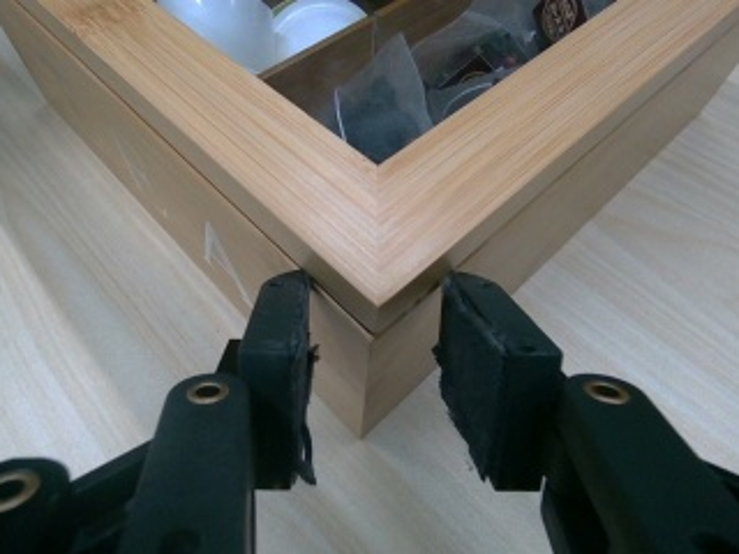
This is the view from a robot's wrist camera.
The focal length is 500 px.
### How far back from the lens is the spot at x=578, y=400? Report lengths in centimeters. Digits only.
6.6

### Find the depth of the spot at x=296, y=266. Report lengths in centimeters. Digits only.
9.2

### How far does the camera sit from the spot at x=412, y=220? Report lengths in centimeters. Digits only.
9.7

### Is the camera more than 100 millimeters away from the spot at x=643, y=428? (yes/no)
no

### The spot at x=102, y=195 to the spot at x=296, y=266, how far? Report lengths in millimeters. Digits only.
160

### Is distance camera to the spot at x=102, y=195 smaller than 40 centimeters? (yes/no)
yes

